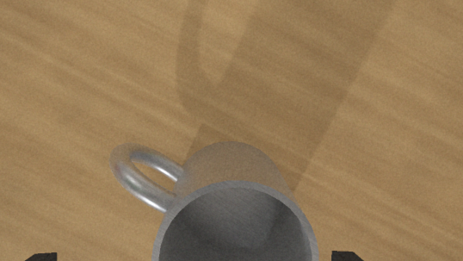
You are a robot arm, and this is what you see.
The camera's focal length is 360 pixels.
> Along the approach direction, how far is the mug past the fingertips, in cm? Answer in a sentence.
Along where the gripper points, the separation between its tips and the mug is 8.2 cm.
> Looking down the gripper's axis, how far ahead of the tips is point column 319, row 250, in cm? Answer in a sentence.
The along-axis distance from the fingertips to point column 319, row 250 works out to 8.6 cm.
> Sideways distance, fingertips to the mug, in cm? Answer in a sentence.
Measured sideways from the fingers, the position of the mug is 1.2 cm right.
> How far to go forward till I'm level with point column 383, row 186, in cm? Answer in a sentence.
Counting only the direction the gripper points, point column 383, row 186 is ahead of the jaw tips by 8.7 cm.
> Can you see if point column 319, row 250 is left of the fingertips? True or false?
False.
